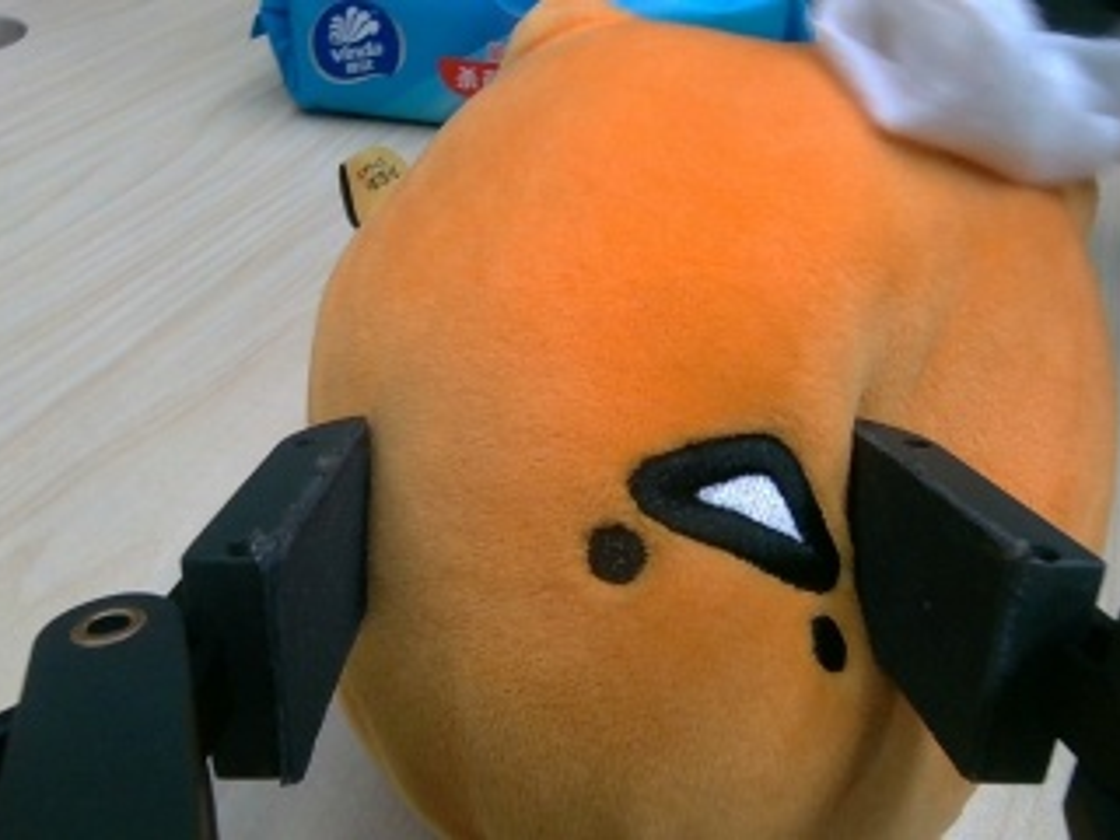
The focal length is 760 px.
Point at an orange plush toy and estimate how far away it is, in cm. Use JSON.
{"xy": [673, 271], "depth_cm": 8.3}
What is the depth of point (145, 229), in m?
0.25
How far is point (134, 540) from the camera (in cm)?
16.6
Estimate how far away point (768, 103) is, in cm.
9.6
